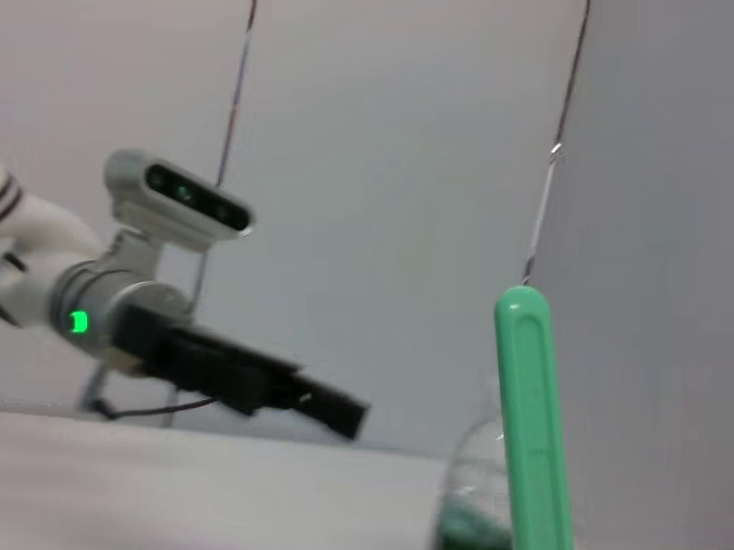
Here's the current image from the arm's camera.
Can you tell how far the point at [508, 29] is from the camera in m? Just the number.
Answer: 0.855
Is the point at [454, 347] or is the point at [83, 64] the farther one from the camera?
Answer: point at [454, 347]
Measure the point at [241, 423] to the point at [85, 18], straight line. Answer in m. Just the number.
Answer: 0.478
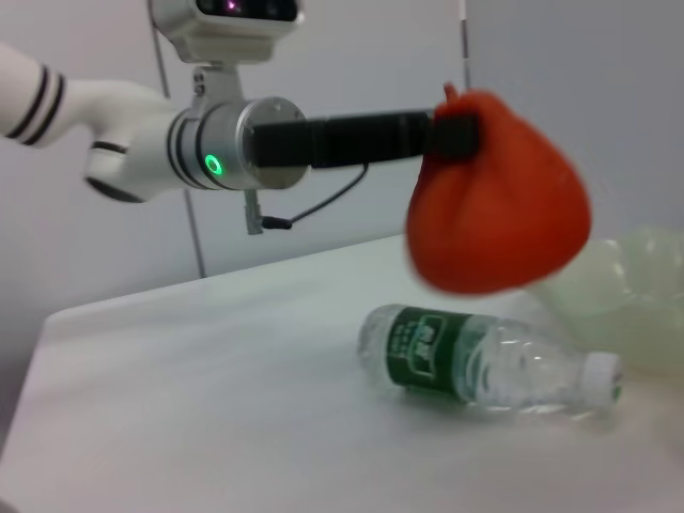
Can you tell how far the point at [547, 401] is from the camera in m? Just the number.
Answer: 0.423
Is the point at [409, 418] or is the point at [613, 149] the farther one from the camera?
Answer: point at [613, 149]
Measure the point at [613, 149] to the point at [77, 154], straight line. Answer in m. Just the number.
Answer: 0.602
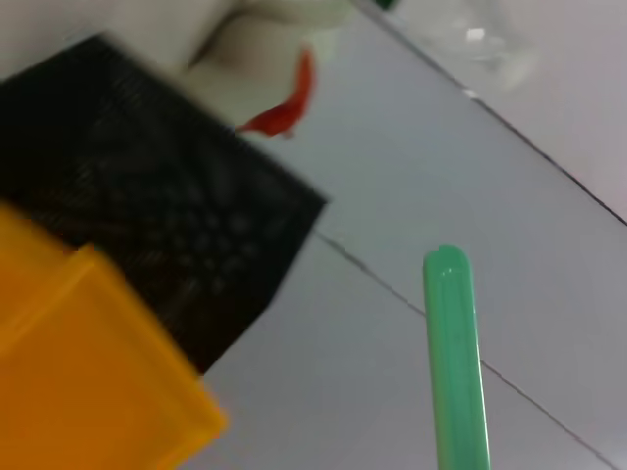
Can you tell how far the point at [246, 244] is from the camera in m? Just the number.
Answer: 0.205
Is the point at [253, 448] or is the point at [379, 420] the farther one from the camera?
Answer: point at [379, 420]
Measure the point at [121, 243] to the point at [326, 27], straight line. Answer in m. Just the number.
Answer: 0.259
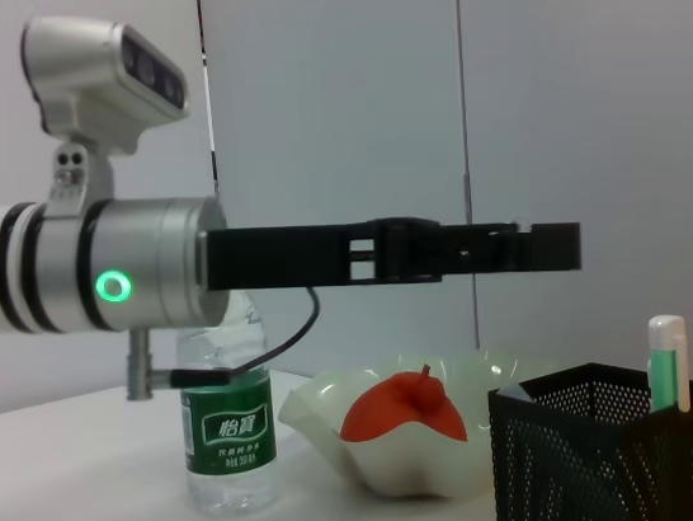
Can you tell how far the point at [579, 144] is from the camera in m? Just the number.
Answer: 0.553
Is the point at [220, 256] or is the point at [282, 371] the farther one from the camera?
Answer: point at [282, 371]
Measure the point at [48, 212] to the point at [269, 259], straight line. Answer in m. Just the number.
Answer: 0.099
